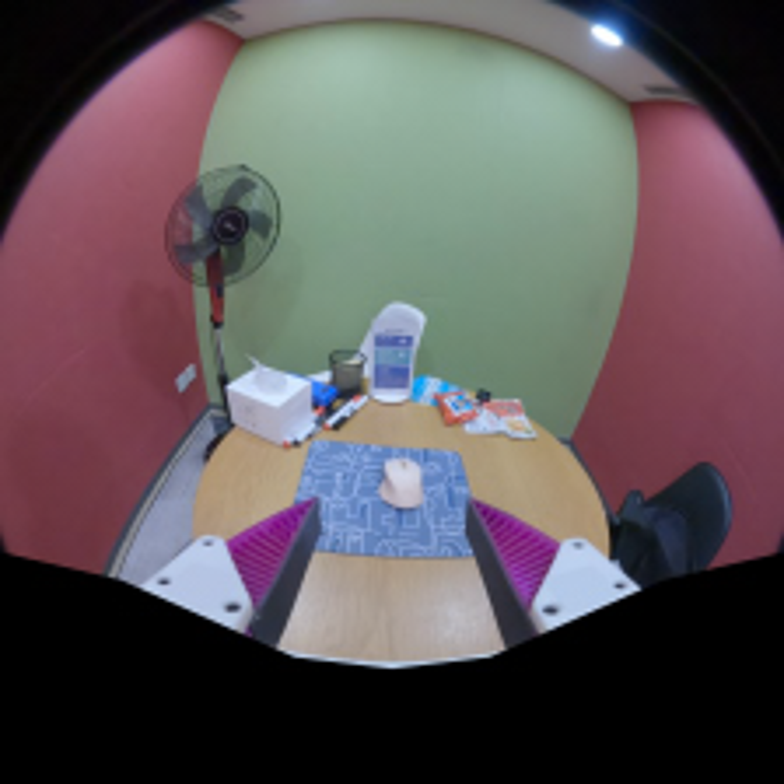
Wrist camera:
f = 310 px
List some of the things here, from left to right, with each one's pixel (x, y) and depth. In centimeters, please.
1. black pedestal fan: [222, 229]; 77.4 cm
2. white tissue box: [274, 418]; 54.4 cm
3. blue patterned mat: [344, 477]; 52.4 cm
4. white plastic container: [390, 344]; 70.4 cm
5. beige computer mouse: [400, 488]; 47.5 cm
6. orange snack packet: [456, 407]; 72.7 cm

